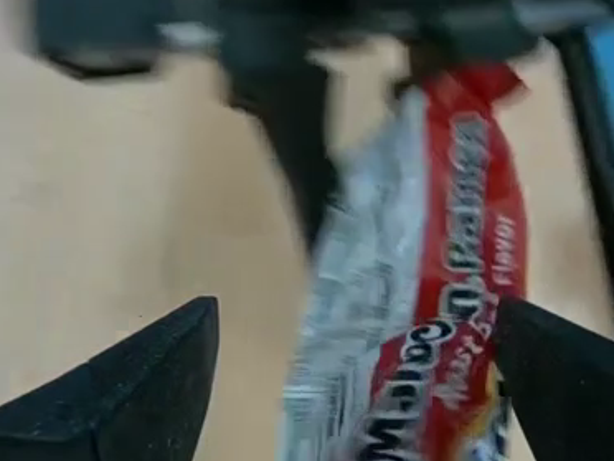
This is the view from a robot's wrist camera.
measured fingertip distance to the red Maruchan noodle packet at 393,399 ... 2.3 centimeters
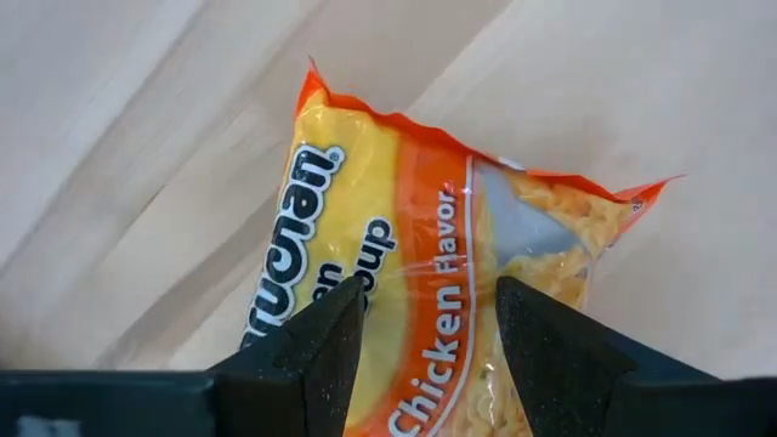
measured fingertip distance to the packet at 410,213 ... 2.2 centimeters
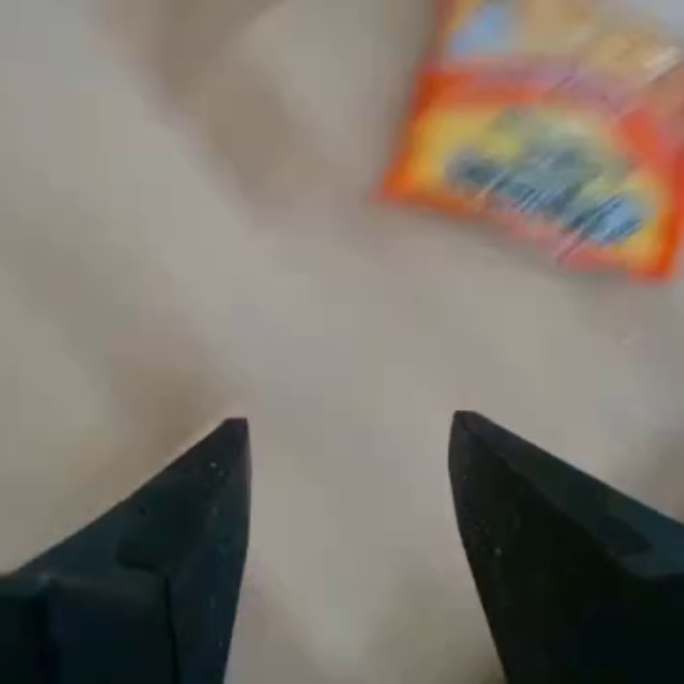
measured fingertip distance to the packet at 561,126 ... 21.2 centimeters
